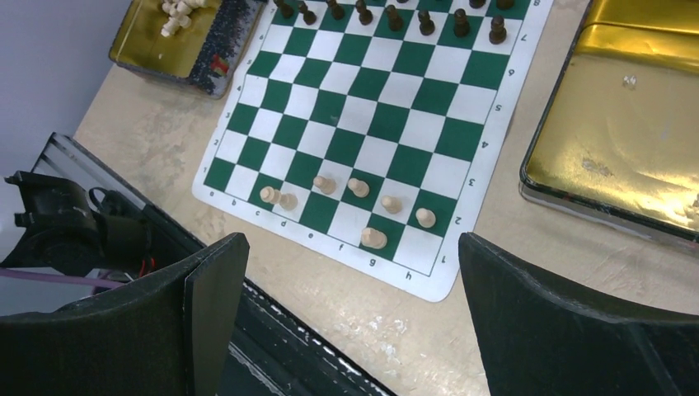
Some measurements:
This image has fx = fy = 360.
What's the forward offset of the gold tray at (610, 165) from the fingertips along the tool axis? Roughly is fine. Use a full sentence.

For the fingertips to be even with the gold tray at (610, 165), the arm must advance 0.12 metres.

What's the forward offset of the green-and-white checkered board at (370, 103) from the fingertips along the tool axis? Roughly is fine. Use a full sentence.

For the fingertips to be even with the green-and-white checkered board at (370, 103), the arm must advance 0.24 metres.

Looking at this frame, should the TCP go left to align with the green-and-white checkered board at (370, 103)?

No

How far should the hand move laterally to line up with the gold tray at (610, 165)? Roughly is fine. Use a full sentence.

The lateral move that lines the hand up with the gold tray at (610, 165) is 0.21 metres to the right.

